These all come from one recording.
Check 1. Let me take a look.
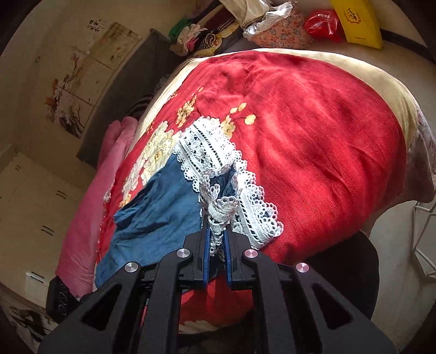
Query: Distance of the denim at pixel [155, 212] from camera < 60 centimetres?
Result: Yes.
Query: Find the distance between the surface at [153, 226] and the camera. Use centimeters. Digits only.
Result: 23.9
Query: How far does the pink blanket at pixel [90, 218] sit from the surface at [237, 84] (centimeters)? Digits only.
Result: 94.2
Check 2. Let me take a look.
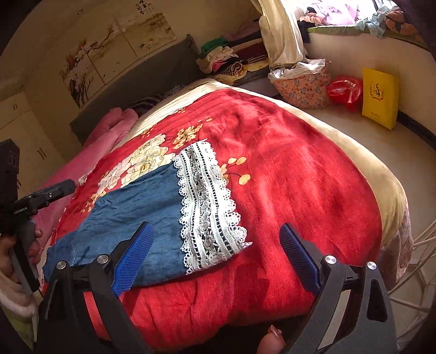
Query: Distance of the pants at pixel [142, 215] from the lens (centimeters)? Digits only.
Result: 24.2
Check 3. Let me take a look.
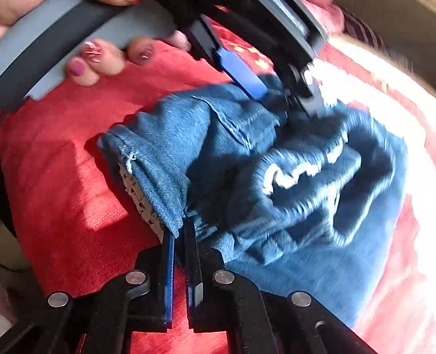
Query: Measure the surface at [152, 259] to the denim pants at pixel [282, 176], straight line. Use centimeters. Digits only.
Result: 7.6
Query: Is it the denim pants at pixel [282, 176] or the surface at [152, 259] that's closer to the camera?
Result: surface at [152, 259]
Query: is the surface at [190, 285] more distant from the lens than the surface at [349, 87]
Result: No.
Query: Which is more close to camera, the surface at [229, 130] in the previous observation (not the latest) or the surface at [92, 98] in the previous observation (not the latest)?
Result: surface at [229, 130] in the previous observation (not the latest)
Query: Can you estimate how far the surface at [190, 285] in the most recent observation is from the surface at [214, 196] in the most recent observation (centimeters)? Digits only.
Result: 5.7
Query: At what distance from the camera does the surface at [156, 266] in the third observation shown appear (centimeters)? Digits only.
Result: 8.6
